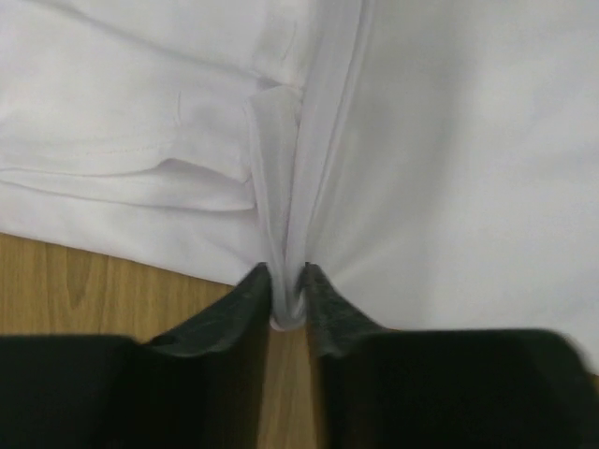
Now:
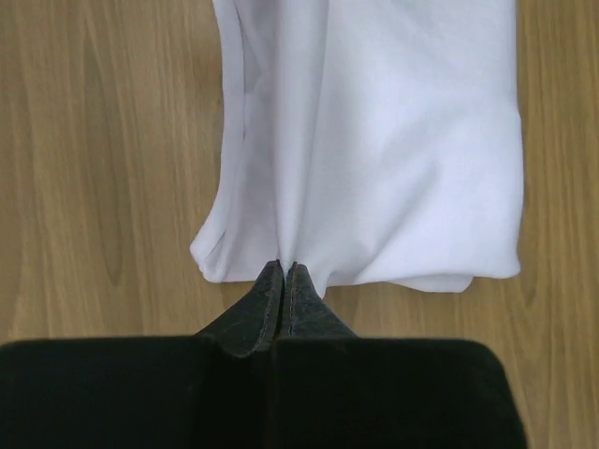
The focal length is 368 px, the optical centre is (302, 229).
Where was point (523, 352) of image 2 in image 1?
out of view
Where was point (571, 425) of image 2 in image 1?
out of view
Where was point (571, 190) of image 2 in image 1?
out of view
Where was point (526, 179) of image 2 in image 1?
out of view
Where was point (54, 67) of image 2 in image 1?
out of view
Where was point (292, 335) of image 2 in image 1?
on the gripper
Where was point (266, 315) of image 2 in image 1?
on the gripper
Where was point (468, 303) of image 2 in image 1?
out of view
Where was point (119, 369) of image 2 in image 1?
on the gripper
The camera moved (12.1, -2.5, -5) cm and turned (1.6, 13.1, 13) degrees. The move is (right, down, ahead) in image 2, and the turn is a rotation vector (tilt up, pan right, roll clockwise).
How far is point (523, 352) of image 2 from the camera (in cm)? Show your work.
Match in image 1: out of view, so can't triangulate
Depth ~ 26.6 cm
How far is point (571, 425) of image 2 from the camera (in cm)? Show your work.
Match in image 1: out of view, so can't triangulate
Depth ~ 27.3 cm
